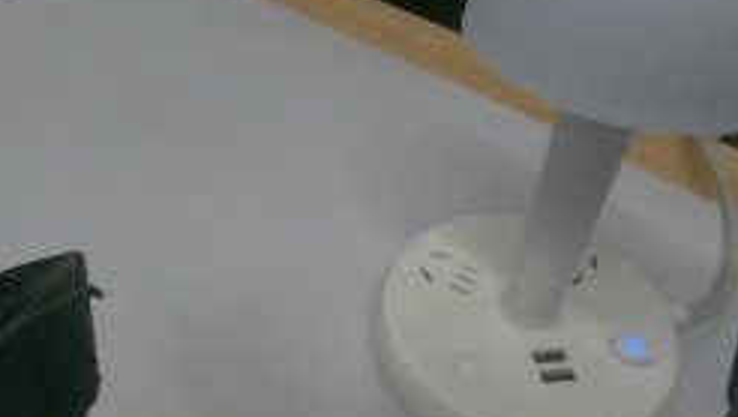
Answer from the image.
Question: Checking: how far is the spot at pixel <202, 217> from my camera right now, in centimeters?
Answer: I'd estimate 33cm.

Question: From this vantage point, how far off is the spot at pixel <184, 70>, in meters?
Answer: Estimated at 0.43m.

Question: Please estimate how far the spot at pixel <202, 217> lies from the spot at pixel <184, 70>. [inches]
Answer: That's roughly 6in.

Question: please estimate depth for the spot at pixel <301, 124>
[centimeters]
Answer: I'd estimate 39cm.

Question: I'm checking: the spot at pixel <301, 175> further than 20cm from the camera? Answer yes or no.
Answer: Yes.

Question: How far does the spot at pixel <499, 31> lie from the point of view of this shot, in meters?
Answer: Roughly 0.16m.

